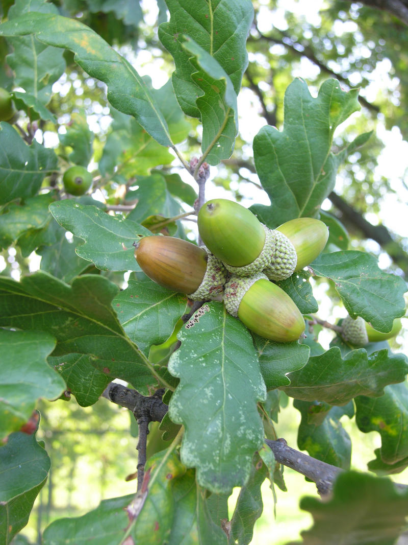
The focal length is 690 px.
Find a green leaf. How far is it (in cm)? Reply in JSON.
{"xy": [218, 398], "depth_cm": 18.6}
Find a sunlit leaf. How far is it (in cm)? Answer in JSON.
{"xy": [302, 151], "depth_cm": 23.7}
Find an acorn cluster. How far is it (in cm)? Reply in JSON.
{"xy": [238, 264], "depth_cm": 21.0}
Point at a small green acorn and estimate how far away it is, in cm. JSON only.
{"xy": [181, 266], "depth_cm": 21.2}
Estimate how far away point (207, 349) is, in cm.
19.6
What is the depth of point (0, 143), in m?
0.267
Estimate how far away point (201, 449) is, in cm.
17.9
